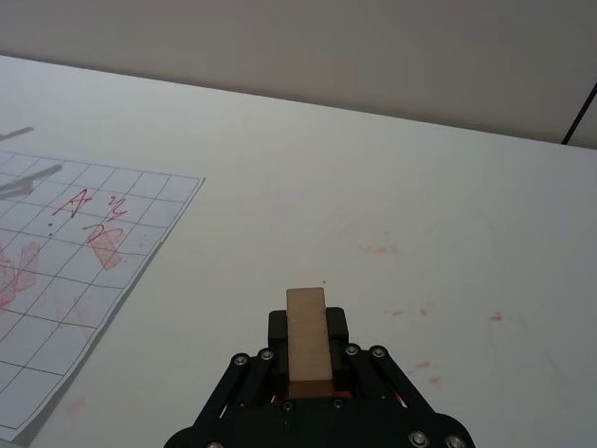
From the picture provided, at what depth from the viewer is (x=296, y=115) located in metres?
0.379

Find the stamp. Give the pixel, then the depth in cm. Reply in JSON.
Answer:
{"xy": [305, 340], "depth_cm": 15.0}

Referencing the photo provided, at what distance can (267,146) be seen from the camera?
344mm

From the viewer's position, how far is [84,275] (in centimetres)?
23.7

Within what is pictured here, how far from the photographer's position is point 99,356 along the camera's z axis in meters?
0.198

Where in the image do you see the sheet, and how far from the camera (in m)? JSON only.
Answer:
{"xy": [70, 280], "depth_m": 0.233}

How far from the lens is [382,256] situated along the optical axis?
0.837 ft

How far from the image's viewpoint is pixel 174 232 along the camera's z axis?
0.266m

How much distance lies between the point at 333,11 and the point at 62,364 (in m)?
0.342

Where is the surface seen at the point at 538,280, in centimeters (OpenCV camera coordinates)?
(15.8, 3.7, 24.2)

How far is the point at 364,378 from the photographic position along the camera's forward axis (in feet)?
0.424

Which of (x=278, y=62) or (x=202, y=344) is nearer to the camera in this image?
(x=202, y=344)

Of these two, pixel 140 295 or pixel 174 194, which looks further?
pixel 174 194

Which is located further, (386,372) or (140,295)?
(140,295)

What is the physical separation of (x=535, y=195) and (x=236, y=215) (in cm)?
24.3

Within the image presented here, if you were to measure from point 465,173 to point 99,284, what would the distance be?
295 mm

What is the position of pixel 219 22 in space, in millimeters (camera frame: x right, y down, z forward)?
(-80, -204, 373)

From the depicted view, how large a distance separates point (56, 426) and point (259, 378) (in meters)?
0.115

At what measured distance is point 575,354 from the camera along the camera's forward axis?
0.205m
